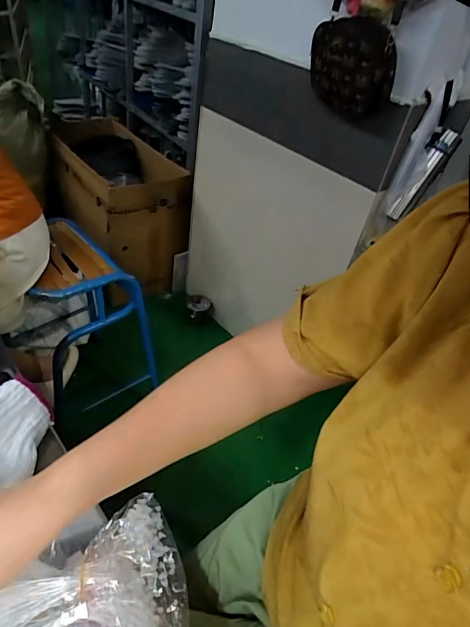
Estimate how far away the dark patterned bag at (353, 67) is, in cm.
84.1
